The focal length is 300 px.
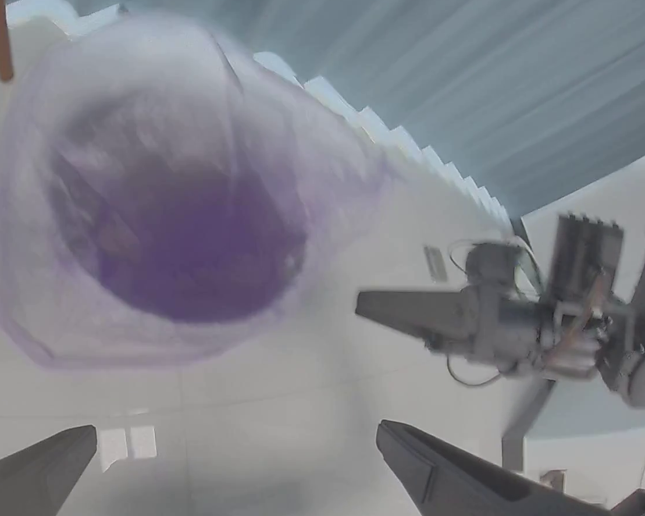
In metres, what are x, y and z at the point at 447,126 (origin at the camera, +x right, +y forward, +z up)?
(0.501, 1.144, 0.500)

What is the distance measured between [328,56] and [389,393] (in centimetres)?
85.0

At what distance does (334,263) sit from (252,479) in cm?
44.8

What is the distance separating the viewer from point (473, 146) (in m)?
1.28

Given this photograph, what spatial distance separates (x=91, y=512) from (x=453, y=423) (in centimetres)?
90.2

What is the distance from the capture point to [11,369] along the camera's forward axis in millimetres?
214

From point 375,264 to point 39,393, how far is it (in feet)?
2.37

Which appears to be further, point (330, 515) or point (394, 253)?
point (394, 253)

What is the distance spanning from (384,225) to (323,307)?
1.212 feet

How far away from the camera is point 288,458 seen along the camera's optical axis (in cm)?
43.5

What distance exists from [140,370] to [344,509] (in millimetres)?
459

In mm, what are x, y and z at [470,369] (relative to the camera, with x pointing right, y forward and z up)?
(519, 985, -360)

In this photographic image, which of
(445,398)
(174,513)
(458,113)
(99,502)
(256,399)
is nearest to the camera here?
(99,502)

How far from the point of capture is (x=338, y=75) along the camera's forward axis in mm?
880

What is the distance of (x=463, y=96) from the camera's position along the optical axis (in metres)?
0.99

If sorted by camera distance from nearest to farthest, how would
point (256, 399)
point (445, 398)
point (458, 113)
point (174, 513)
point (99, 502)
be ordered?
point (99, 502)
point (174, 513)
point (256, 399)
point (445, 398)
point (458, 113)

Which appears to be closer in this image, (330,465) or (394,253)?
(330,465)

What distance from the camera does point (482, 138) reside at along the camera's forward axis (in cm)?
122.8

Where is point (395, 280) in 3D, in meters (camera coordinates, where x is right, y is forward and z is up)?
(0.192, 0.816, -0.057)

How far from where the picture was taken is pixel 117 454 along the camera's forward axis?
0.875ft

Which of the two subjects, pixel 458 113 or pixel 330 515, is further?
pixel 458 113

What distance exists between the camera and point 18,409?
0.20 meters

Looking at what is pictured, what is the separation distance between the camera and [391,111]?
103.1cm
